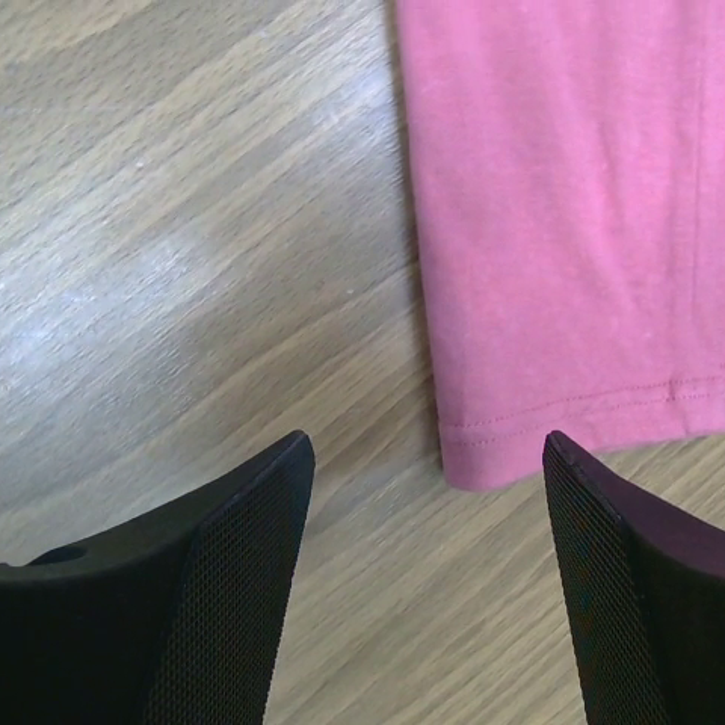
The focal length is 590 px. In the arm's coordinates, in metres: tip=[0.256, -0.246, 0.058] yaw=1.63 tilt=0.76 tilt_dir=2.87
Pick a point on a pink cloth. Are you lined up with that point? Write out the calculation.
Pink cloth: at (621, 192)
Spot straight below the gripper: (390, 407)
Gap right in the image ~ 0.080 m
Gap up in the image ~ 0.068 m
Image right, in the arm's axes = (cos(yaw), sin(yaw)) = (cos(1.63), sin(1.63)) = (-0.059, 0.998)
Image up, in the arm's axes = (-sin(yaw), cos(yaw)) = (-0.998, -0.059)
Move = gap right * image right + gap up * image up = 0.080 * (-0.059, 0.998) + 0.068 * (-0.998, -0.059) = (-0.073, 0.076) m
Goal = tip + move = (0.256, -0.246) + (-0.073, 0.076) = (0.183, -0.170) m
Distance to move = sqrt((-0.073)**2 + 0.076**2) = 0.105 m
Lined up (within 0.02 m)? 0.105 >= 0.02, so no
